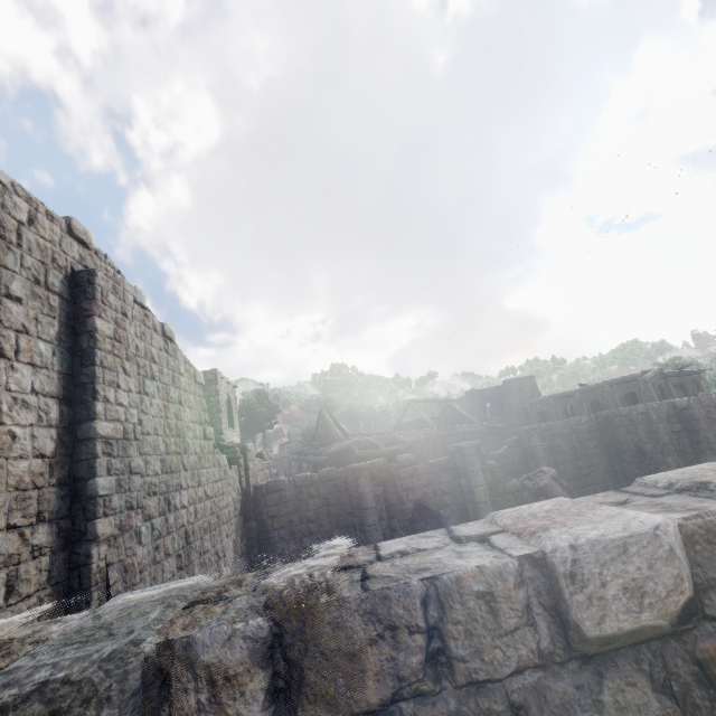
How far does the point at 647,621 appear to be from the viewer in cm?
146

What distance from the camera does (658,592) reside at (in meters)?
1.48

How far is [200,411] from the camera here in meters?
12.0

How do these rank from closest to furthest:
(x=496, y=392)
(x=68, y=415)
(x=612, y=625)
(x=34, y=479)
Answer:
(x=612, y=625) < (x=34, y=479) < (x=68, y=415) < (x=496, y=392)

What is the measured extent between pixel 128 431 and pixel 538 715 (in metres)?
7.81

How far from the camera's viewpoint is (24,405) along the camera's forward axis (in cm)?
539

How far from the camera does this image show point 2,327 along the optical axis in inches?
207

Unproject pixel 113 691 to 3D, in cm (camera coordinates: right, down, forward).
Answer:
(-94, 129, 138)

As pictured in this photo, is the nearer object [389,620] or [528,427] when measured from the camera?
[389,620]

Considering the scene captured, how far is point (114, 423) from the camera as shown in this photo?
6.79 m

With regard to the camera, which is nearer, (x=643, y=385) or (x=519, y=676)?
(x=519, y=676)

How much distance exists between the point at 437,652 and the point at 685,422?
2003cm

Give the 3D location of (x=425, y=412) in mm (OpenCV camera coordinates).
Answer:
(10830, 8682, 57281)

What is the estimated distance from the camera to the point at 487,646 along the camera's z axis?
1511 millimetres

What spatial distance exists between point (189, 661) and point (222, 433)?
87.0ft

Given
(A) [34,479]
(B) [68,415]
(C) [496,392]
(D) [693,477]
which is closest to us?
(D) [693,477]

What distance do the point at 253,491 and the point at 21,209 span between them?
12.2 metres

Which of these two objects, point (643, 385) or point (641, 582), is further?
point (643, 385)

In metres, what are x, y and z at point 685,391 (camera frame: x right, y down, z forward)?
(22.42, 2.26, 24.53)

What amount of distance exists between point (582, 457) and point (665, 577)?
22.7 meters

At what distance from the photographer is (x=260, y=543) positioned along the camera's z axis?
1452cm

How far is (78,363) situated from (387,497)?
1209 centimetres

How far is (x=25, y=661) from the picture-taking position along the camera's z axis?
1.53 metres
